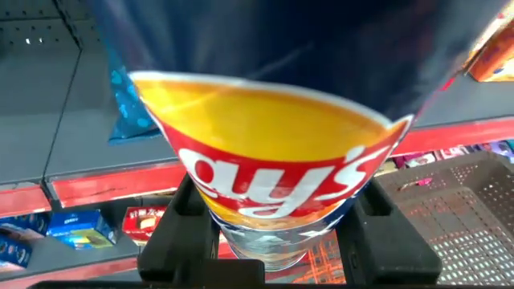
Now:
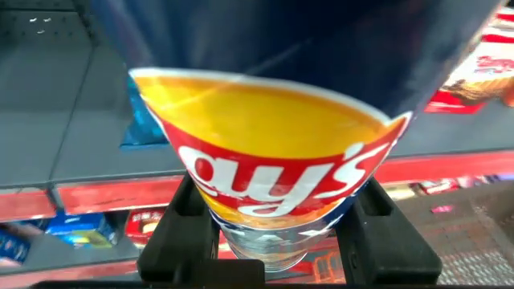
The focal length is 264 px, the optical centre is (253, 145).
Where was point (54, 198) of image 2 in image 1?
[49, 192]
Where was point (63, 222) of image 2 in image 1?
[62, 223]
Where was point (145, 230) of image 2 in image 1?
[143, 226]
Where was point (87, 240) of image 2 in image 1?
[87, 240]
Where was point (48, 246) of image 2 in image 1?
[49, 248]
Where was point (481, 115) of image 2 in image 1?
[452, 91]
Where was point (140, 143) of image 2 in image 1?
[127, 136]
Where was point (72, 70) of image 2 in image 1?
[60, 74]
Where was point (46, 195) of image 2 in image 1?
[42, 189]
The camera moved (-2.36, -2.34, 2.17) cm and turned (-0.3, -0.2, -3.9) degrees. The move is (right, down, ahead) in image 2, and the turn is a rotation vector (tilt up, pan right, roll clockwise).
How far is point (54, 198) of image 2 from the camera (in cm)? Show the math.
Match in image 1: (49, 192)
Lens distortion: small
Without the rotation = (49, 192) rotated by (0.3, 0.2, 3.9) degrees = (48, 177)
Disparity in y = 177 - 198 = -21 px
Pixels from centre = 177 - 145 = 32 px
Depth = (focal length × move down - pixels from centre × move ahead) / disparity = (264 × (-2.34) - 32 × 2.17) / (-21) = (-617.76 - 69.44) / (-21) = -687.2 / (-21) = 32.7 cm
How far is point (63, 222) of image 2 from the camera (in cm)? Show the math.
Match in image 1: (62, 223)
Lens distortion: small
Without the rotation = (62, 223) rotated by (0.3, 0.2, 3.9) degrees = (59, 208)
Disparity in y = 208 - 222 = -14 px
Pixels from centre = 208 - 145 = 63 px
Depth = (focal length × move down - pixels from centre × move ahead) / disparity = (264 × (-2.34) - 63 × 2.17) / (-14) = (-617.76 - 136.71) / (-14) = -754.47 / (-14) = 53.9 cm
